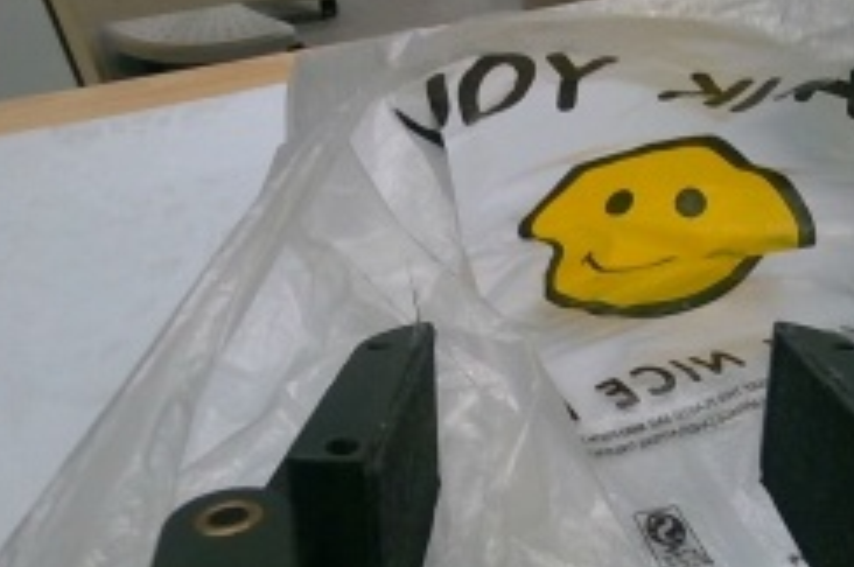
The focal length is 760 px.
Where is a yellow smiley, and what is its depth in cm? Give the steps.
Position in the image: (666, 215)
Endpoints: (550, 265), (789, 186)
Apparent size = sqrt((789 - 550)^2 + (265 - 186)^2) = 252 px
Physical size ≈ 9.5 cm
Distance from the camera = focal length * physical size / apparent size = 760 * 9.5 / 252 = 28.7 cm
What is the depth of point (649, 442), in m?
0.246
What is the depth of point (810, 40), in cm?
23.3
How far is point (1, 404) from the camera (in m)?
0.250
